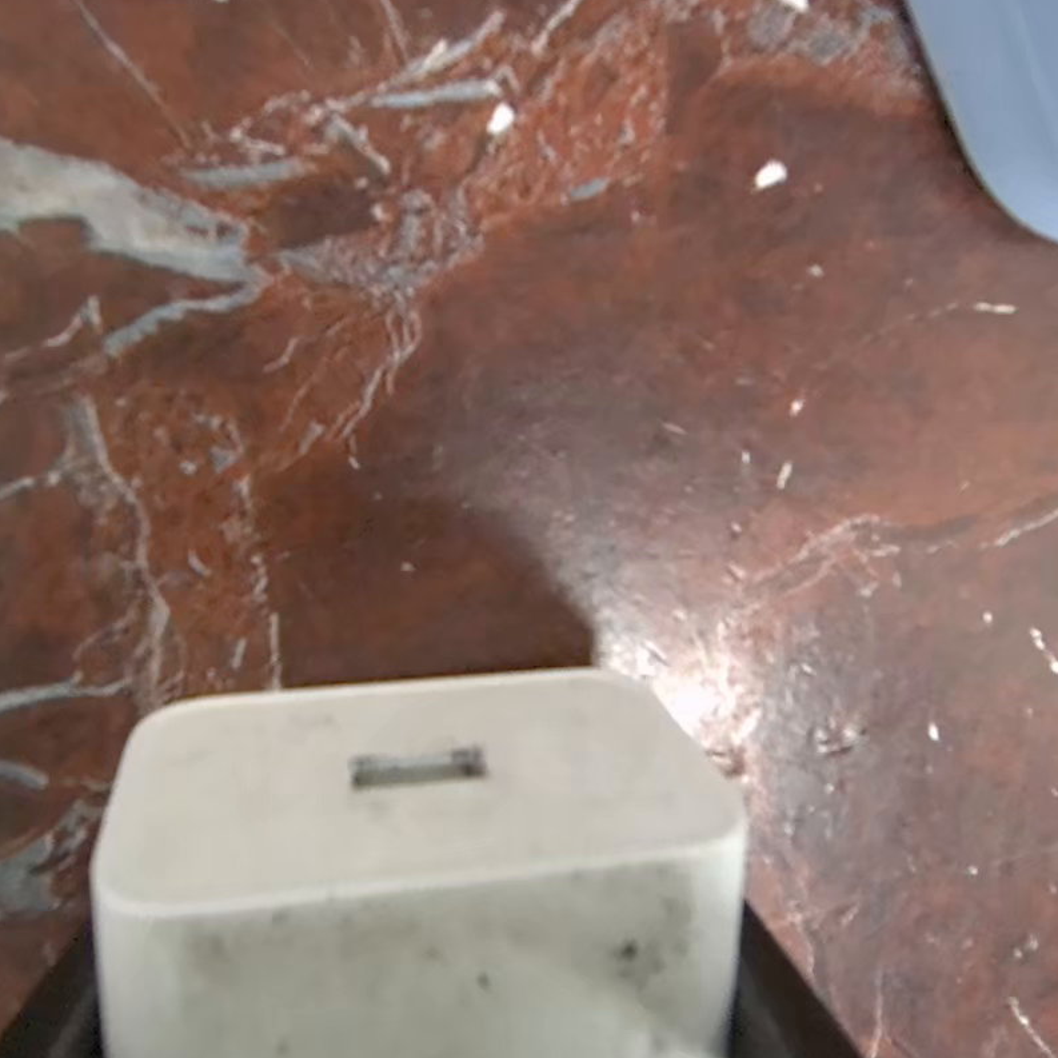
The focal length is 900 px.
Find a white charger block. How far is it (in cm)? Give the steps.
Location: (420, 883)
Edge pixels: (98, 955), (735, 955)
Span in pixels = 735 - 98 = 637 px
Actual span ≈ 4.9 cm
Depth = focal length * actual span / span in pixels = 900 * 4.9 / 637 = 6.9 cm
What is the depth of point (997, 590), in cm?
11.5
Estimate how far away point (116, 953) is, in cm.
6.5
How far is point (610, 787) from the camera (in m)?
0.078
